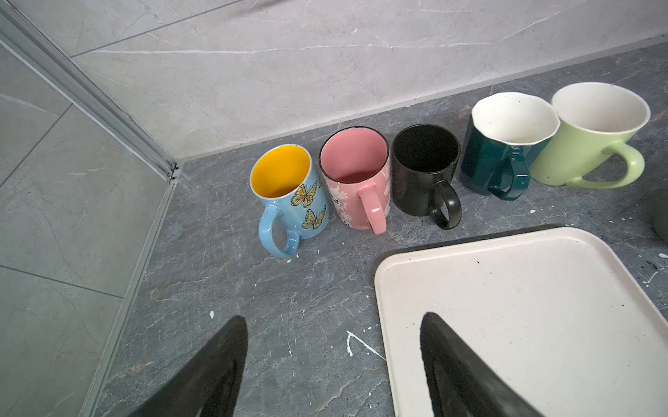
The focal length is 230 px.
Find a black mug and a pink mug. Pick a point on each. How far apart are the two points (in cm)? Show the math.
Black mug: pixel (425, 146), depth ≈ 32.8 cm
Pink mug: pixel (356, 149), depth ≈ 32.1 cm
Offset in the image plane ≈ 9.8 cm
Depth offset = 32.8 − 32.1 = 0.7 cm
Straight-line distance = √(offset in the image plane² + depth offset²) = √(9.8² + 0.7²) = 9.8 cm
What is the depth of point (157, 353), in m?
0.328
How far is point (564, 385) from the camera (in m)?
0.225
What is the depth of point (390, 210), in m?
0.364
